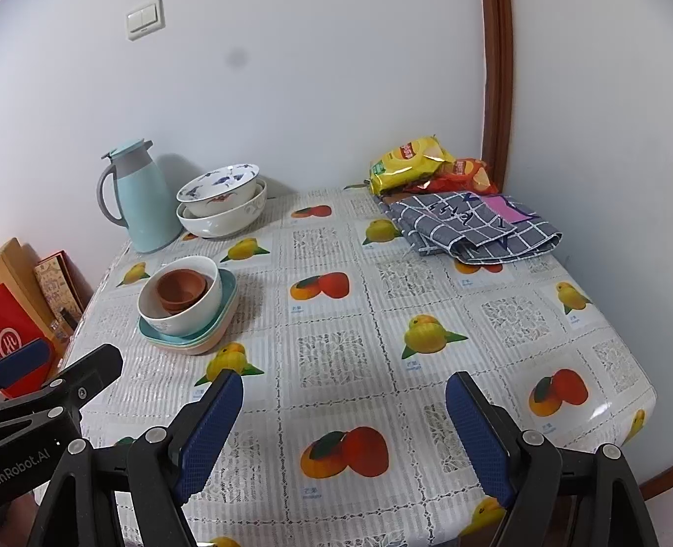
What's the depth to the table at <438, 377>, in m? Return JSON. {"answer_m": 0.303}
What's the depth of the checked cloth at <477, 229> in this frame, in m? Return JSON. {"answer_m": 0.470}
how about point <367, 539>, is it farther than 0.4m from the camera
Return JSON. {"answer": false}
How far apart, point to point, are point <319, 114> and the checked cloth at <477, 229>, in m? Return JSON. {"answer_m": 0.425}
